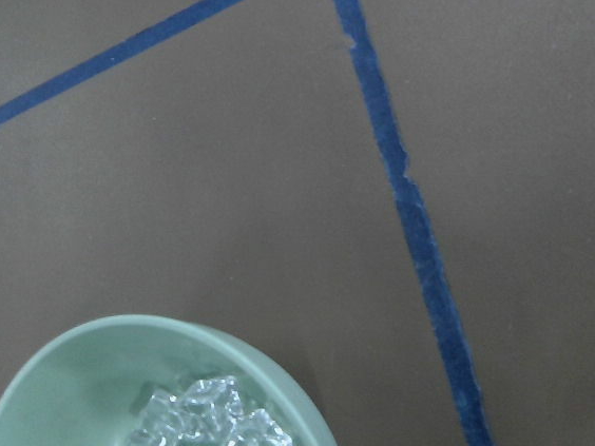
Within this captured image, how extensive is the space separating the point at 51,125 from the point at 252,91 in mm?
113

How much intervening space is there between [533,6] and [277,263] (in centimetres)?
13.4

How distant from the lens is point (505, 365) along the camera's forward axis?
166 millimetres

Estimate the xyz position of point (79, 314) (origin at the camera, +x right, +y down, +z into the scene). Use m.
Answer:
(-0.104, 0.044, 0.232)

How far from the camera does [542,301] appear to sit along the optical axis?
16.4cm

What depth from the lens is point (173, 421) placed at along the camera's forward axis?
199 millimetres

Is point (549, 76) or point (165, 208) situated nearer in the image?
point (549, 76)

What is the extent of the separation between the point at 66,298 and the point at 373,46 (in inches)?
7.17

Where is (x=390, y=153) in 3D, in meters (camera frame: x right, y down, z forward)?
(0.036, -0.027, 0.186)

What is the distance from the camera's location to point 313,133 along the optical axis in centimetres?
19.8

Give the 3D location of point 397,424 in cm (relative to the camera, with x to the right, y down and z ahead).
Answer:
(3.6, 7.3, 17.7)

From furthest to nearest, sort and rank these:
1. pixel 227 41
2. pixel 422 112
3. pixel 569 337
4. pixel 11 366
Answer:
pixel 11 366, pixel 227 41, pixel 422 112, pixel 569 337

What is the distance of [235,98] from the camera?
0.697 feet

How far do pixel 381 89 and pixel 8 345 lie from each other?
0.220 m

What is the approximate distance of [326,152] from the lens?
196 mm

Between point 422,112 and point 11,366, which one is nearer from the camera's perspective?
point 422,112

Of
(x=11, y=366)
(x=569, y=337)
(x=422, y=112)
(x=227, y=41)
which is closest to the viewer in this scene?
(x=569, y=337)

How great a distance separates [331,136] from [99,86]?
12.4cm

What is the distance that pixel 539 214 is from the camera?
167 millimetres

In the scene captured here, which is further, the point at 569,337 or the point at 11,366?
the point at 11,366

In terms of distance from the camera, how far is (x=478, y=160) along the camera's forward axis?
175 millimetres

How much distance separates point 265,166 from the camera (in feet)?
0.672

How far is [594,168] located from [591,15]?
5.3 centimetres
